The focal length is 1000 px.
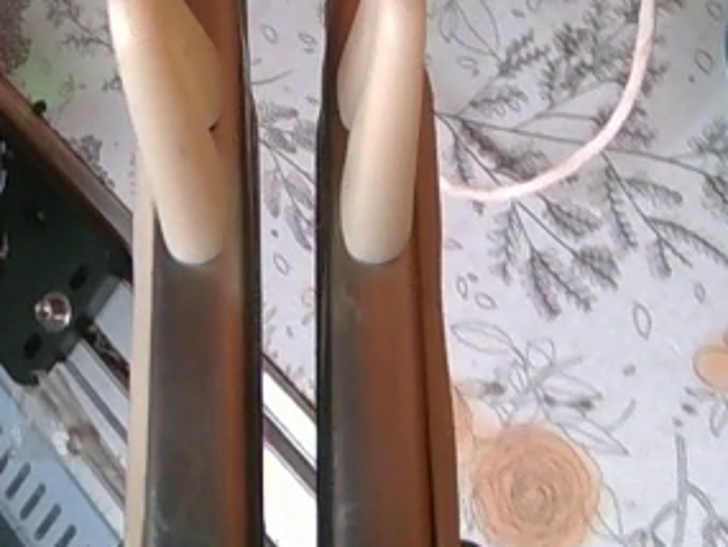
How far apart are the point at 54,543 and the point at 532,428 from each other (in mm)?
191

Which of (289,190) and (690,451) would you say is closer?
(690,451)

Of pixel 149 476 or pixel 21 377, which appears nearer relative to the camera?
pixel 149 476

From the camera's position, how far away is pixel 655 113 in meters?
0.297

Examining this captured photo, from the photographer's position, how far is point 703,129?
0.954 ft

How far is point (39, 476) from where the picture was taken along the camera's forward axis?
1.247 ft

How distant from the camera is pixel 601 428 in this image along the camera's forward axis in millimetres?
296

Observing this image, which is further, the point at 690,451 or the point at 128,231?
the point at 128,231

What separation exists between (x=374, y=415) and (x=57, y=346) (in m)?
0.318

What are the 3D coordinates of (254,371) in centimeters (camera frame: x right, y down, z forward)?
(-0.9, 0.8, 8.0)

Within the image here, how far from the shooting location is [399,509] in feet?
0.251

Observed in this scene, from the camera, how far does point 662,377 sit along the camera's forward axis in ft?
0.951

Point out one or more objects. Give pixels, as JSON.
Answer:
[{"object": "white cord handle", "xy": [647, 1]}]

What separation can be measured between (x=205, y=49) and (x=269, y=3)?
0.954ft

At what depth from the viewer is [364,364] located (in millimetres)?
79

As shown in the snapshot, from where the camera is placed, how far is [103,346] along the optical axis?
37.9 centimetres

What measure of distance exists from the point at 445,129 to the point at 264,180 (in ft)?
0.227

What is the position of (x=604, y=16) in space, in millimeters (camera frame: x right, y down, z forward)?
(71, -77, 306)
